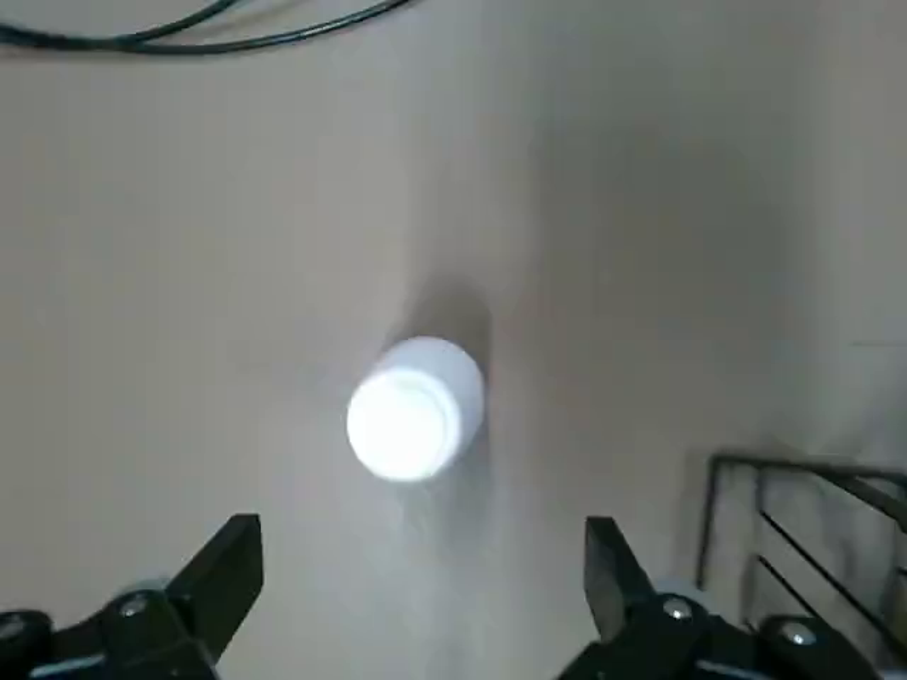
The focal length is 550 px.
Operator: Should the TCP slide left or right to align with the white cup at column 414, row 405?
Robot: left
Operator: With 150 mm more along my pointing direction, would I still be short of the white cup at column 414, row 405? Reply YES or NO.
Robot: NO
